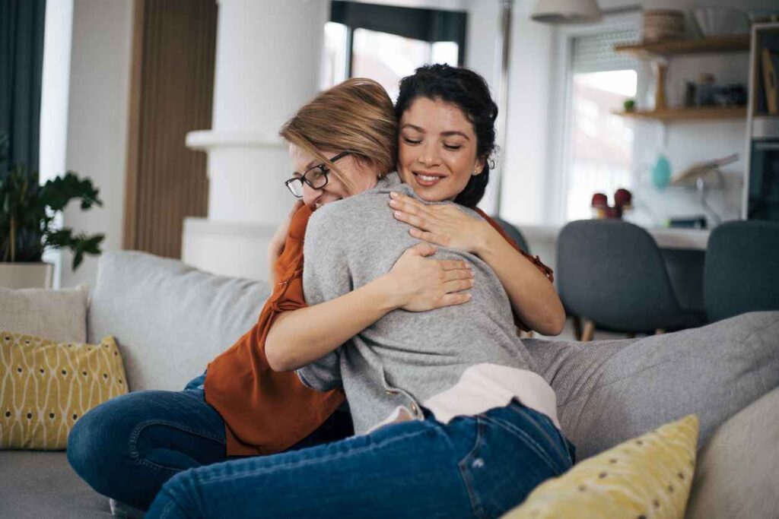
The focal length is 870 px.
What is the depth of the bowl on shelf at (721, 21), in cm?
520.7
